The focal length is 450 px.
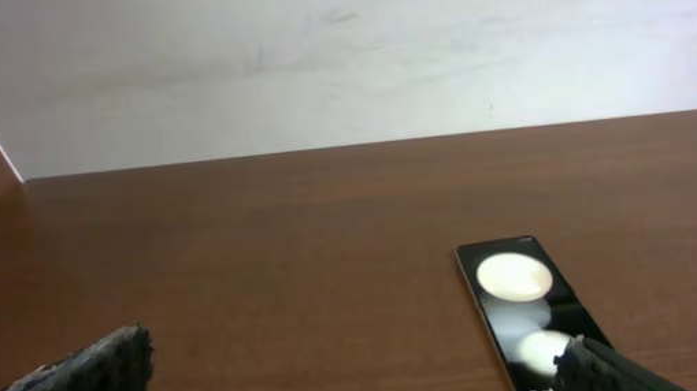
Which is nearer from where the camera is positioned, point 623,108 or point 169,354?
point 169,354

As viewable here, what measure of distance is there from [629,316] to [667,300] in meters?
0.03

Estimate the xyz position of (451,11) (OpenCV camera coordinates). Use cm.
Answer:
(12.5, -22.3, 53.6)

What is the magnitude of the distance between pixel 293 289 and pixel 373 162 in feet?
0.80

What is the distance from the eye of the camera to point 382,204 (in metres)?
0.48

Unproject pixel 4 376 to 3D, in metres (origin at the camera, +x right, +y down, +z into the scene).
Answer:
(-0.259, 0.137, 0.339)

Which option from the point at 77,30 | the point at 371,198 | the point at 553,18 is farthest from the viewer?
the point at 77,30

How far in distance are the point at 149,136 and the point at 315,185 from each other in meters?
0.27

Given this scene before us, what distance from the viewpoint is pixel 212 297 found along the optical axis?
385 mm

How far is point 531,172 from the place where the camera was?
1.611 feet

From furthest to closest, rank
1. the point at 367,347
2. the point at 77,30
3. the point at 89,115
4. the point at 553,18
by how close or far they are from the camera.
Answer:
the point at 89,115 > the point at 77,30 > the point at 553,18 > the point at 367,347

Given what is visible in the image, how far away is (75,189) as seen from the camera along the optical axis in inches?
24.82

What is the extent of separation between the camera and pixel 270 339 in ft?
1.09

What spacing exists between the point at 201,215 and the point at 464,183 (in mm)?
300

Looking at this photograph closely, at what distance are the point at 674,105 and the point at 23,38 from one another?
2.808ft

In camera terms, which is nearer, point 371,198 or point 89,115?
point 371,198

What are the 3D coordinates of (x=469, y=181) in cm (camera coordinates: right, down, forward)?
(13.5, -1.6, 49.6)

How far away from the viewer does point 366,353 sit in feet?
1.01

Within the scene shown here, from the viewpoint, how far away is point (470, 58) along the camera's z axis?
56.2cm

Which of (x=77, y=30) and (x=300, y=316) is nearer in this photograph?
(x=300, y=316)

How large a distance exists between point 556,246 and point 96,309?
40.4 centimetres

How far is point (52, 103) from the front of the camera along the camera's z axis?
24.62 inches

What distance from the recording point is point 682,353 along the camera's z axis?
268 millimetres
